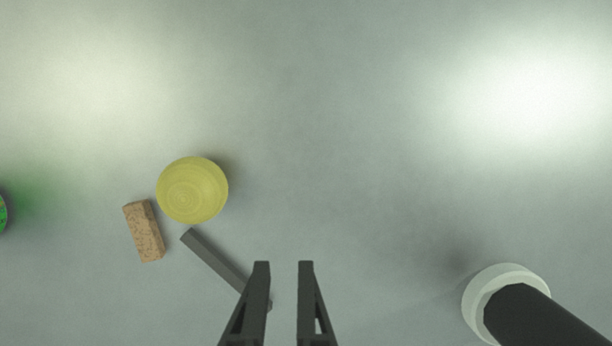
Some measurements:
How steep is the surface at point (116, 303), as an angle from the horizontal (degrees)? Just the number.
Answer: 0
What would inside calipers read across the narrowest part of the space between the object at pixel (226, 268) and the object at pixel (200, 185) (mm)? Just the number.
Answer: 20
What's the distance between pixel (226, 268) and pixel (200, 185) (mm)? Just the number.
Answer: 100
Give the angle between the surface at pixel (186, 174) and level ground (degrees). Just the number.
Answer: 39
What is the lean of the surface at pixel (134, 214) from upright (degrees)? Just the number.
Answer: 90
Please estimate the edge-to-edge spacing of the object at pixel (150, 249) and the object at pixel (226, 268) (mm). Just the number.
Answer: 20
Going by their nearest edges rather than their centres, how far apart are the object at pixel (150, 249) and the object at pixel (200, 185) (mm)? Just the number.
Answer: 25
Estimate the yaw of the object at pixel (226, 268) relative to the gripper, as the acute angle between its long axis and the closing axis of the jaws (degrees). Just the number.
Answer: 49
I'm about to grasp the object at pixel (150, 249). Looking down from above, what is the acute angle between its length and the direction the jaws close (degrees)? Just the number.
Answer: 78
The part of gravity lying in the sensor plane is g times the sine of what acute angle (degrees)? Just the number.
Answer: 13
